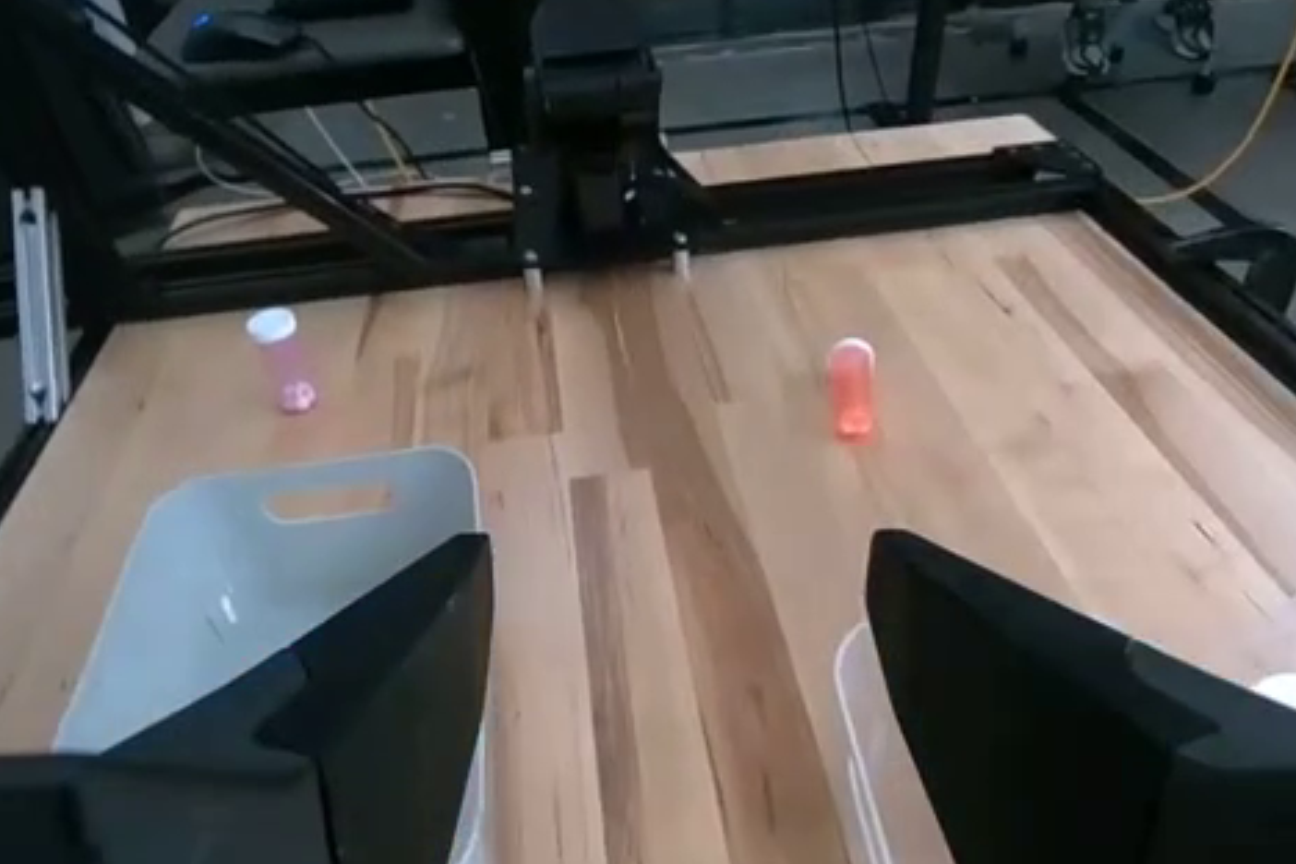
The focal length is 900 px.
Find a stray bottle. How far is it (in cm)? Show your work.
Position in the image: (272, 325)
Edge pixels: (267, 311), (295, 410)
Apparent size = √((295 - 267)² + (410 - 311)²) = 103 px
Physical size ≈ 6.3 cm
Distance = focal length · physical size / apparent size = 900 · 6.3 / 103 = 55.0 cm
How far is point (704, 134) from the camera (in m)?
2.985
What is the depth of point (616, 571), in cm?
43.2
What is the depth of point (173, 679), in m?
0.363
